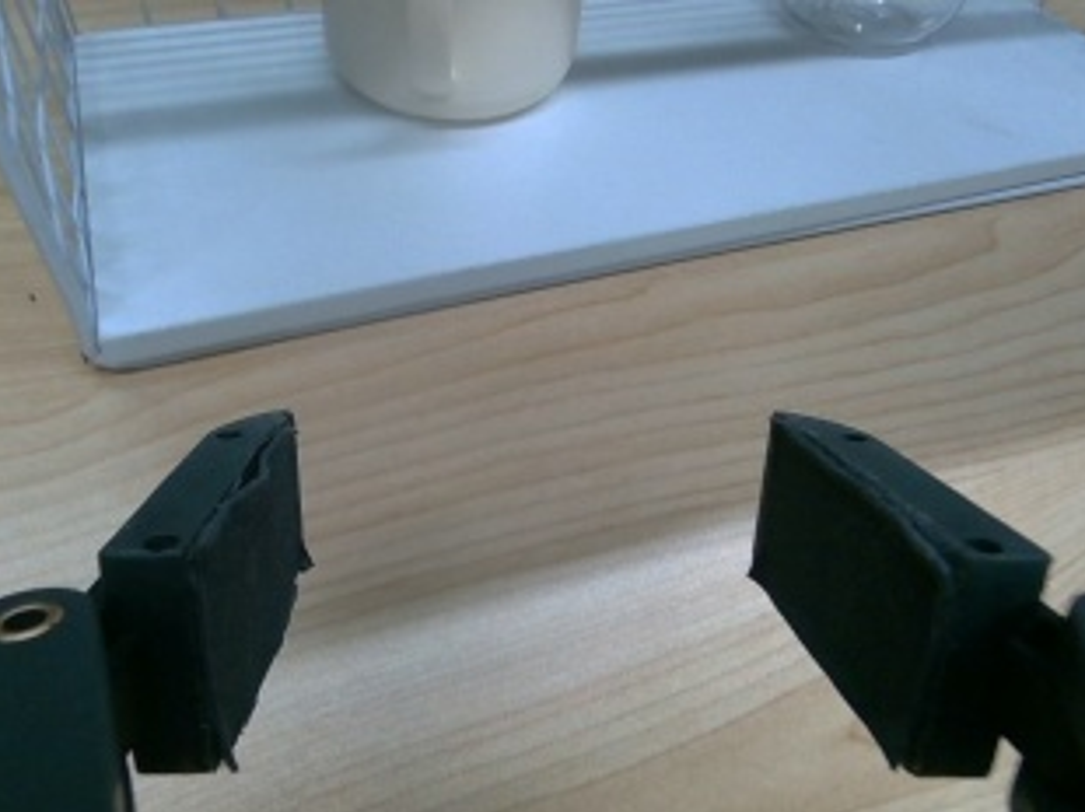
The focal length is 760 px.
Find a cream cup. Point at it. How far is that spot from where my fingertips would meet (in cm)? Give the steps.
Where the fingertips would meet: pixel (520, 470), depth: about 11.4 cm
Cream cup: pixel (449, 54), depth: about 22.4 cm
Forward = object depth - fingertip depth = 22.4 - 11.4 = 11.0 cm
Right of the fingertips: about -1.1 cm
Down from the fingertips: about -11.6 cm
Total distance = sqrt(forward^2 + right^2 + down^2) = sqrt(11.0^2 + (-1.1)^2 + (-11.6)^2) = 16.0 cm
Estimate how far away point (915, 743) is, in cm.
7.1
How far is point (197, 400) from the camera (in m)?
0.192
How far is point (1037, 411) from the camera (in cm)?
20.8
